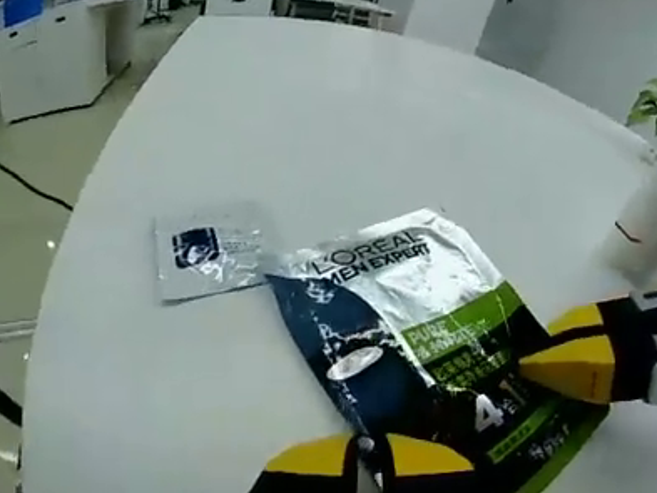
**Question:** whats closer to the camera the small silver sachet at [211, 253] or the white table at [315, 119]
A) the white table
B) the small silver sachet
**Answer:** B) the small silver sachet

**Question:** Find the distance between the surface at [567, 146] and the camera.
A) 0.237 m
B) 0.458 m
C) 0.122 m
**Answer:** B) 0.458 m

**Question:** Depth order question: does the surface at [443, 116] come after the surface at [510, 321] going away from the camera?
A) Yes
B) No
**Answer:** A) Yes

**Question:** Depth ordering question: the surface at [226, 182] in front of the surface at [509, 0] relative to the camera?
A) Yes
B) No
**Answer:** A) Yes

